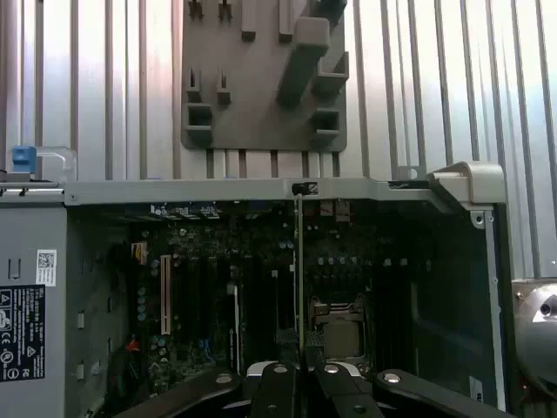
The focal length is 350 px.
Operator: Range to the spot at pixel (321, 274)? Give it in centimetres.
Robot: 40.4 cm, roughly.
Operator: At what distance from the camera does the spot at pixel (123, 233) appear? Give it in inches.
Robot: 14.1 in or so.
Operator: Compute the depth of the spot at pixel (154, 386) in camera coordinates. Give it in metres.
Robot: 0.368 m or so.
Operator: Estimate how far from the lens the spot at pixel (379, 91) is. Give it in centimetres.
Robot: Approximately 47.5 cm.
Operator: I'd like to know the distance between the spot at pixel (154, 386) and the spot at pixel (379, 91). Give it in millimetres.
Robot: My estimate is 461 mm.
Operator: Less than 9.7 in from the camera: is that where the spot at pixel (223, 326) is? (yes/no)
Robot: No
